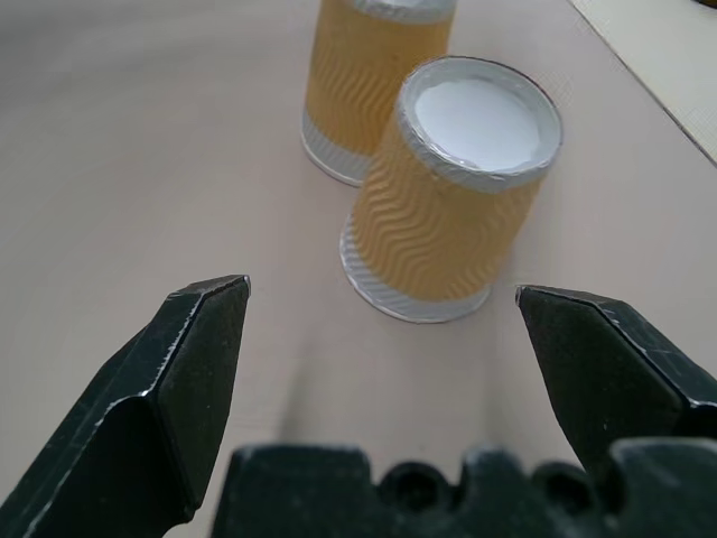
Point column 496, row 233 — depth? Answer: 0.154 meters
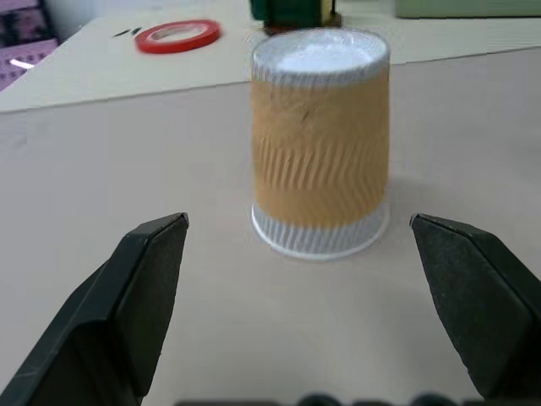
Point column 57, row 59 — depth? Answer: 0.480 meters
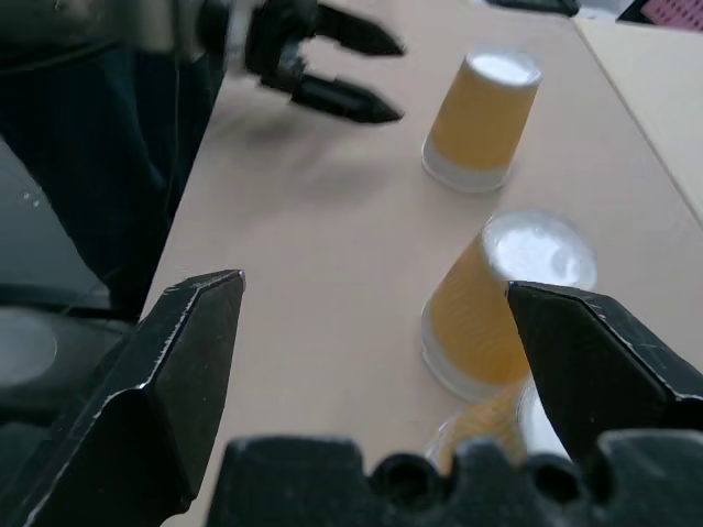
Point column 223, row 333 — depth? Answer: 0.087 meters
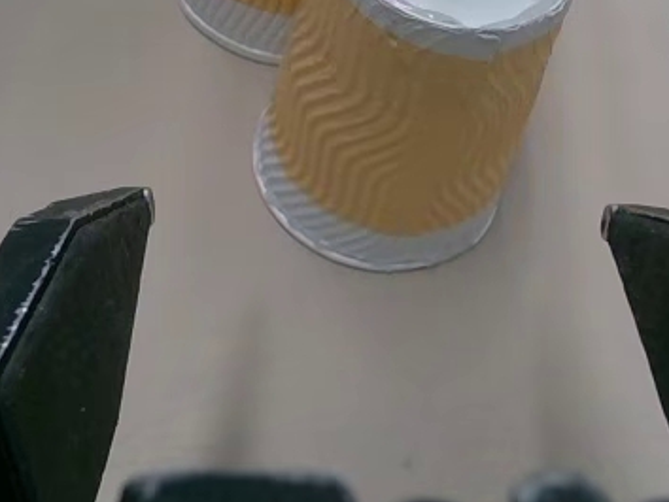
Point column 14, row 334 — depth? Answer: 0.063 meters
